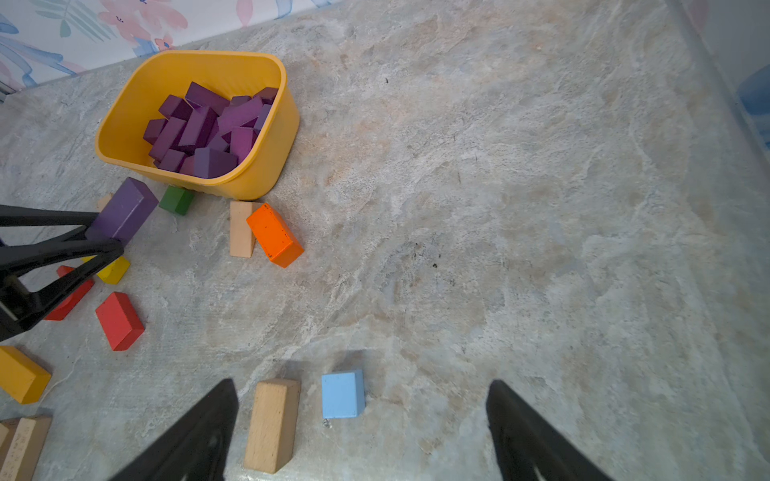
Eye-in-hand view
the orange block seen at <276, 239> span (centimeters): 6.8
width of the orange block seen at <276, 239> (centimeters): 3.6
the purple cube seen at <124, 214> width (centimeters): 3.6
